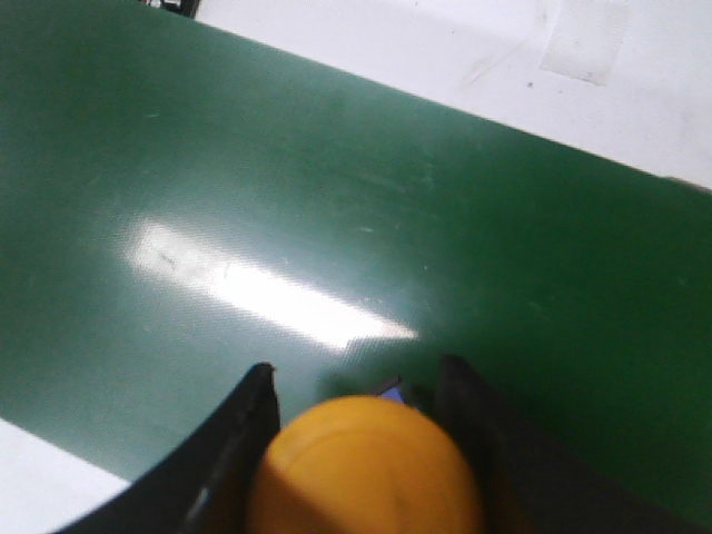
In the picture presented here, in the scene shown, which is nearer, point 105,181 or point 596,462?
point 596,462

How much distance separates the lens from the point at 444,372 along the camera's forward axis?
0.108 m

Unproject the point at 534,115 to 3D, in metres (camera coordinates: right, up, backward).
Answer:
(0.080, 0.064, -0.251)

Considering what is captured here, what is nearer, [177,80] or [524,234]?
[524,234]

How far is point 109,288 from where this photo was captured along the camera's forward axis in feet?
0.605

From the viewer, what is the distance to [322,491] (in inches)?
3.29

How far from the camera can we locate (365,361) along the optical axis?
0.172 metres

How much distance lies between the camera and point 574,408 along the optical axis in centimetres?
16.4

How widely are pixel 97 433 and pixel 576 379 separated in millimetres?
151

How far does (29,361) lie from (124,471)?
0.161 feet

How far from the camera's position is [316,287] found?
0.584 ft

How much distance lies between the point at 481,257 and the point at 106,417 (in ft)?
0.430

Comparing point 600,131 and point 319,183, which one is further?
point 600,131

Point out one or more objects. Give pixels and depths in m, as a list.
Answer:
- yellow button (368, 467): 0.085 m

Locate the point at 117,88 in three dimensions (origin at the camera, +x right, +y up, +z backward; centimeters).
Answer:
(-8.7, 6.0, -19.8)

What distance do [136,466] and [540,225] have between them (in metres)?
0.149

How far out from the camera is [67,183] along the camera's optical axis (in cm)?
19.3

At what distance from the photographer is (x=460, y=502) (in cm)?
8.3
